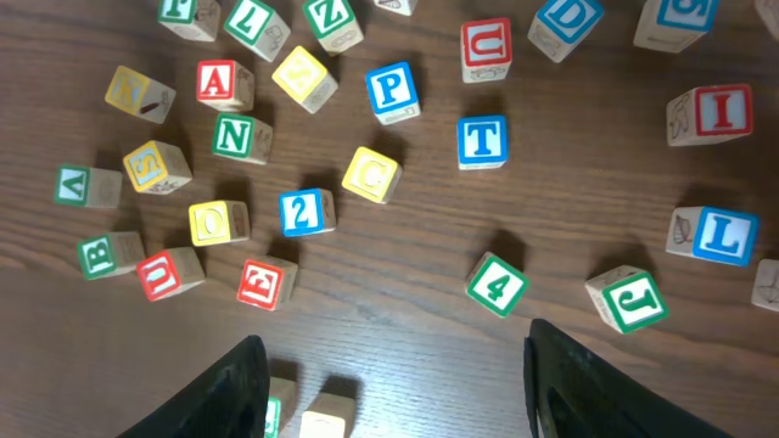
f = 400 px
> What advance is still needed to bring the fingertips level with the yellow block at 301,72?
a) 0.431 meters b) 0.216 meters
b) 0.216 meters
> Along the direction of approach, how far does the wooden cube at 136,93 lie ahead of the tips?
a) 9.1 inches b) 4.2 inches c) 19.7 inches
a) 9.1 inches
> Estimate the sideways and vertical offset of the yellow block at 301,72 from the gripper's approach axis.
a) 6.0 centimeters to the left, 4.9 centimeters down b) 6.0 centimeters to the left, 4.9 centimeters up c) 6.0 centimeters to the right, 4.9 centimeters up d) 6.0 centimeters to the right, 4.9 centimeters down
b) 6.0 centimeters to the left, 4.9 centimeters up
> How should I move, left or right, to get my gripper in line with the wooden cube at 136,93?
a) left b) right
a) left
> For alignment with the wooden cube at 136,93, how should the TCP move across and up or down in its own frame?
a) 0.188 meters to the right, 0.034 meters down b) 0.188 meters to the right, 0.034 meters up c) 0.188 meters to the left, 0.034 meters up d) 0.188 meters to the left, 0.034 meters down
c) 0.188 meters to the left, 0.034 meters up
